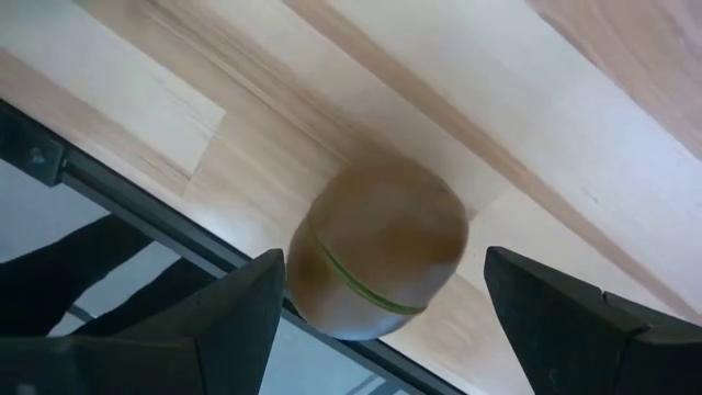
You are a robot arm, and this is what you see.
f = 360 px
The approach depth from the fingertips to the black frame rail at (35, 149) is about 1.9 inches.
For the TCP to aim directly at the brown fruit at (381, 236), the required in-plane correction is 0.1 inches to the left and 0.4 inches up.
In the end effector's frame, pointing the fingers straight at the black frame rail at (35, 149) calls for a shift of 5.6 inches to the left and 0.9 inches up.
